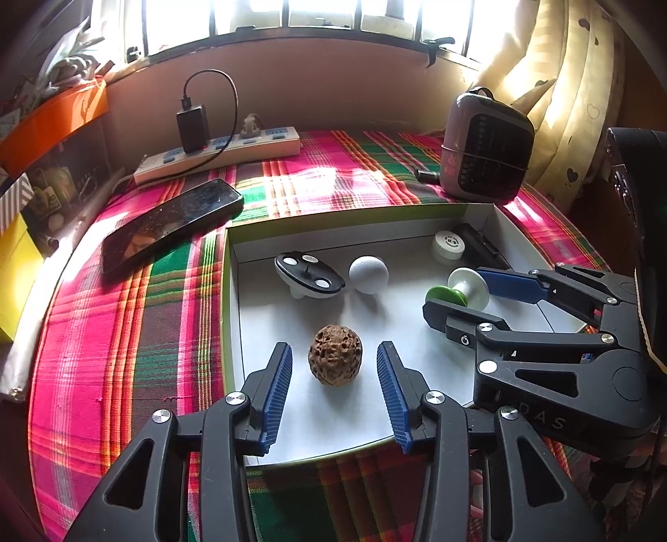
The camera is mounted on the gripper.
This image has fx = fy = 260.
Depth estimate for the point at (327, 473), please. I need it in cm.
approx. 10.2 cm
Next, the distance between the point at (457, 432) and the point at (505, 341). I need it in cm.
approx. 5.0 cm
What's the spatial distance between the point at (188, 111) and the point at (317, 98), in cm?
approx. 25.9 cm
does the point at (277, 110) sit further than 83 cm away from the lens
no
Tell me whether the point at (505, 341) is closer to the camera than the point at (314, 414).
yes
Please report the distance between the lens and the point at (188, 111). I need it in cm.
approx. 25.1 cm
